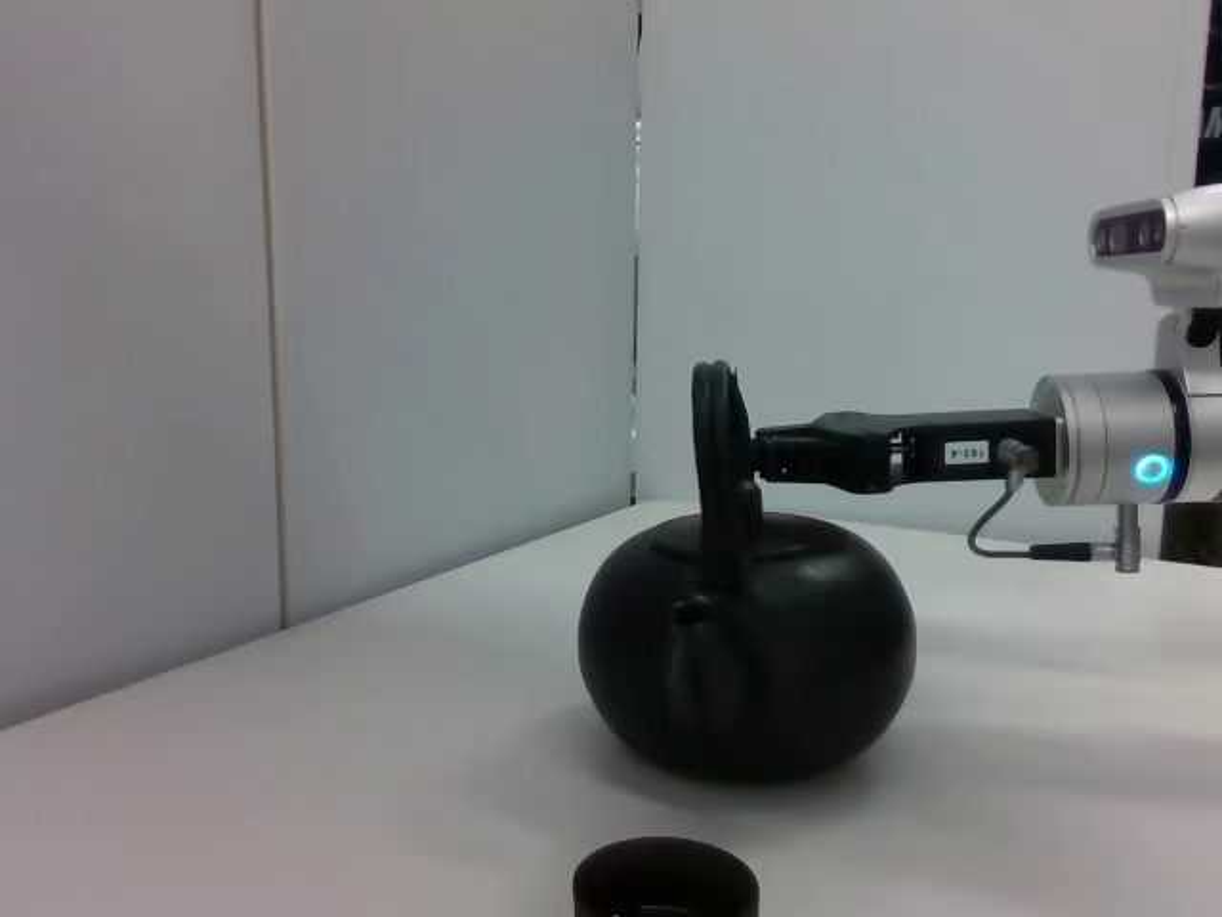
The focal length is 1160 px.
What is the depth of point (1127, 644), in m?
0.62
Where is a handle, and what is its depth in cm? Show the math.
Position in the image: (716, 430)
Opposite edges: (698, 477), (753, 472)
Size in the image = √((753 - 698)² + (477 - 472)²) = 55 px
Real size ≈ 2.0 cm
Depth = focal length × real size / size in the image = 1160 × 2.0 / 55 = 42.2 cm
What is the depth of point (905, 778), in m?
0.46
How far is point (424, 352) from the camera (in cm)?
72.8
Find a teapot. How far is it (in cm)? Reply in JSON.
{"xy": [747, 640], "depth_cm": 40.5}
